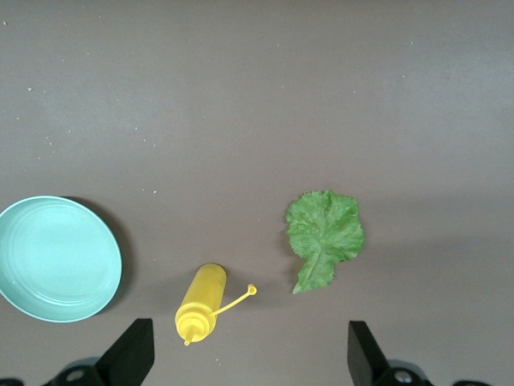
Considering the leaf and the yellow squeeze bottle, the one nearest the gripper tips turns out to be the yellow squeeze bottle.
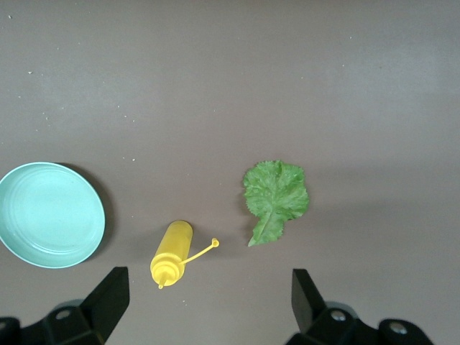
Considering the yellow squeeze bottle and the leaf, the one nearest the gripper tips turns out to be the yellow squeeze bottle.
